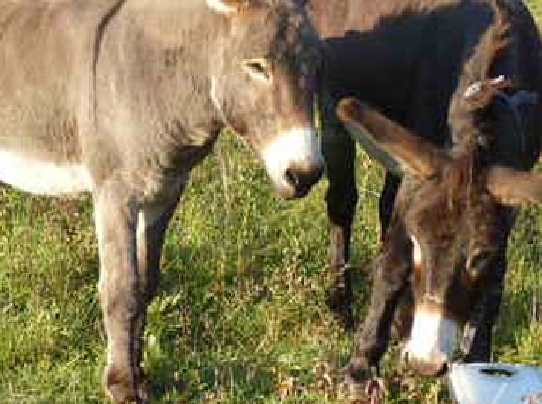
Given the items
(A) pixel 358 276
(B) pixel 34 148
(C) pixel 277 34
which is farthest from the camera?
(A) pixel 358 276

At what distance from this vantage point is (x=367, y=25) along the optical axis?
5.15 metres

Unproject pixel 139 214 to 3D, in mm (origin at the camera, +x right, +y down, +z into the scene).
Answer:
(-526, 49, 4305)

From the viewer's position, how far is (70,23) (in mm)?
4326

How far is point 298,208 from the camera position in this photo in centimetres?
613

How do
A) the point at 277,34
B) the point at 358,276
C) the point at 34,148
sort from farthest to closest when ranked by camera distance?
the point at 358,276, the point at 34,148, the point at 277,34

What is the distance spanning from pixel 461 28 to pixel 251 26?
4.13 ft

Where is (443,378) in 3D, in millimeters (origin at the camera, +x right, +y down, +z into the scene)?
(710, 729, 4417)

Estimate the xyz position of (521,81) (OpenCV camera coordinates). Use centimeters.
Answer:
(101, -49, 435)

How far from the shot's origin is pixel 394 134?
3.71 meters

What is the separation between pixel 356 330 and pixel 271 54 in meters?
2.04

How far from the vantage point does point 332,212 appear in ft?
18.2

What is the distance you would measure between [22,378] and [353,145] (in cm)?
206

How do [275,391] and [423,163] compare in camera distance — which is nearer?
[423,163]

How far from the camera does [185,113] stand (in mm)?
3943

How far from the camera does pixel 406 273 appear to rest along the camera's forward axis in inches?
165

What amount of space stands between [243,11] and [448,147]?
0.97 meters

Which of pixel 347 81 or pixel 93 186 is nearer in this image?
pixel 93 186

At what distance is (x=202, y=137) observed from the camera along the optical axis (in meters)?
3.99

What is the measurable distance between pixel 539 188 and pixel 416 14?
1.58 meters

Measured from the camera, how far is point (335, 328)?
5108 mm

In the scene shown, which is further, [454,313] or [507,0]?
[507,0]

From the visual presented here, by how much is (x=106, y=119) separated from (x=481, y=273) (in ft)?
4.95
